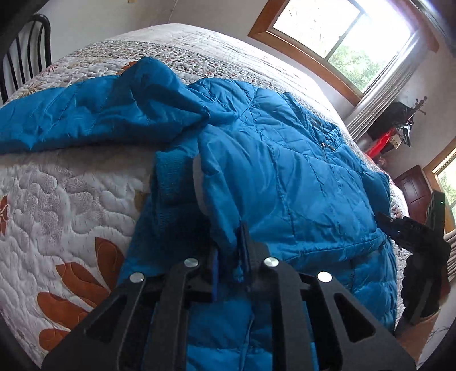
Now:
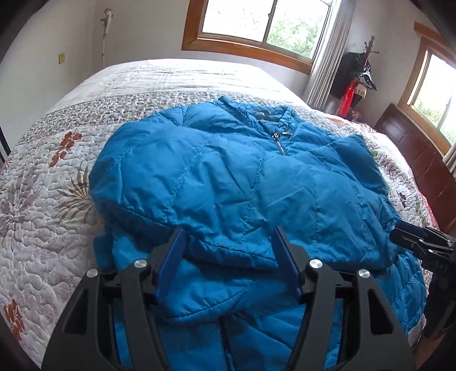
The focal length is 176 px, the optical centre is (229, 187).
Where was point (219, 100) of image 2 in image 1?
[284, 94]
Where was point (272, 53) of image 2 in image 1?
[329, 72]
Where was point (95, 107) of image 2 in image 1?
[164, 51]
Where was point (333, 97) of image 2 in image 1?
[368, 136]
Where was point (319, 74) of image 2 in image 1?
[364, 110]
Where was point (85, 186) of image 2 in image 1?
hidden
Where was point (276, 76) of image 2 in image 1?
[326, 94]
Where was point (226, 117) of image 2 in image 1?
[289, 111]
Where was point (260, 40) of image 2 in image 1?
[323, 56]
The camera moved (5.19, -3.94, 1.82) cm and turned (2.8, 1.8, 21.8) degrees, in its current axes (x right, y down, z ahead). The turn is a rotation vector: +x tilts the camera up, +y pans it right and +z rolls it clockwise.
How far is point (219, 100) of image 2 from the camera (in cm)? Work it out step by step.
Match in image 1: (284, 94)
Lens distortion: too large to triangulate
Estimated depth ≈ 34.7 cm
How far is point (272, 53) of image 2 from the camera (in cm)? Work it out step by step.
Match in image 1: (329, 72)
Lens distortion: too large to triangulate
Estimated depth ≈ 143.3 cm
